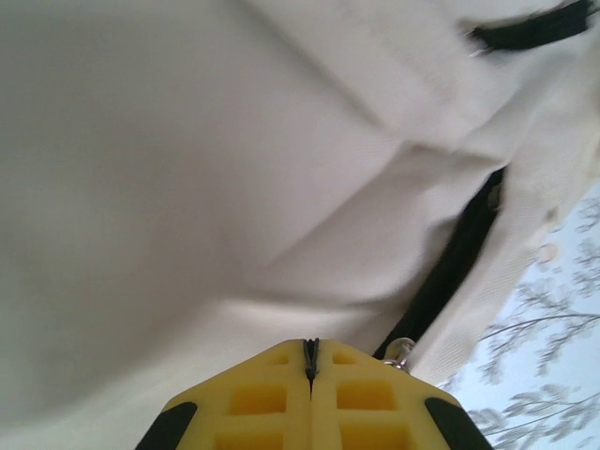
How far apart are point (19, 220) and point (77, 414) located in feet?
0.28

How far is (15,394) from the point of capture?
14.3cm

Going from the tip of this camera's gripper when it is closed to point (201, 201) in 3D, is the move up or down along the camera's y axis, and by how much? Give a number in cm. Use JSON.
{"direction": "up", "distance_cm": 4.4}

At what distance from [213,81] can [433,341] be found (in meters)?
0.14

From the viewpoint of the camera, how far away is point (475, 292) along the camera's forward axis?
16.5 centimetres

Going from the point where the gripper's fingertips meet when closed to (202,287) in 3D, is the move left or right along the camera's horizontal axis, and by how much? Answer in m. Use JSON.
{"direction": "left", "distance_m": 0.044}

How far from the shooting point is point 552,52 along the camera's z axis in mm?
170

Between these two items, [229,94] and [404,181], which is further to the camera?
[404,181]

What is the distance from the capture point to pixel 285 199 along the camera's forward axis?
6.17 inches

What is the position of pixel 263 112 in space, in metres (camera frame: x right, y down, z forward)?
(-0.016, -0.046, 0.148)

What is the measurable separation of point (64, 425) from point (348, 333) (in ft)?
0.41

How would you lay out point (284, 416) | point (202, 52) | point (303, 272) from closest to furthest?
point (284, 416) → point (202, 52) → point (303, 272)

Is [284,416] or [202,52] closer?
[284,416]

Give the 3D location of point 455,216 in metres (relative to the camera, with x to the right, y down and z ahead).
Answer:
(0.073, -0.005, 0.174)

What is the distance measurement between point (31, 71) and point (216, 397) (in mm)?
130

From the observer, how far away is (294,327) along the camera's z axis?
162mm

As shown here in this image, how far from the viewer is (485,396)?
0.18 meters

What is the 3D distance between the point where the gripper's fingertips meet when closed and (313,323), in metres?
0.07

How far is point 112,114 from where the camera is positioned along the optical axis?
0.13 metres

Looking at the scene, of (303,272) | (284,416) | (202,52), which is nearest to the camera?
(284,416)

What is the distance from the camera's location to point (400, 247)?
0.17 m

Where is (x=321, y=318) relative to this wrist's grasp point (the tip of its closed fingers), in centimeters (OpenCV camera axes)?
(0.6, 0.8, 7.2)

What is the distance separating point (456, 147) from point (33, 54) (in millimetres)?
173

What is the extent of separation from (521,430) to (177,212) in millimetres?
202

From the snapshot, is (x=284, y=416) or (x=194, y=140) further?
(x=194, y=140)

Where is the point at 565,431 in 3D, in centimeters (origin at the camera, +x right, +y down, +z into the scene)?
(14.0, 11.0, 19.3)

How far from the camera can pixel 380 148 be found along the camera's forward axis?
0.16 metres
